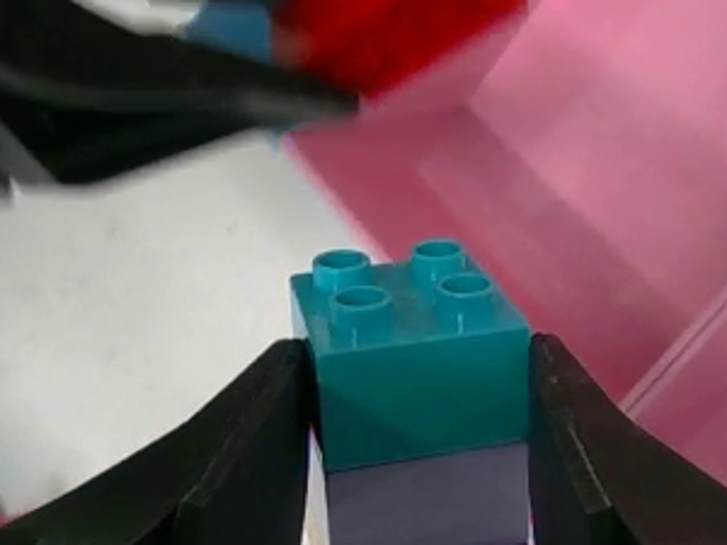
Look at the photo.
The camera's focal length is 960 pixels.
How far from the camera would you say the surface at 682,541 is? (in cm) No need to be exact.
7 centimeters
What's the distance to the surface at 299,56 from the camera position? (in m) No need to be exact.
0.23 meters
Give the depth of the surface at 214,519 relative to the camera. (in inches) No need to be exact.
3 inches
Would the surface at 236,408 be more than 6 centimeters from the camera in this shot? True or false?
True
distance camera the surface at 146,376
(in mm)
472 millimeters
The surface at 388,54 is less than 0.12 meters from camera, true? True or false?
False
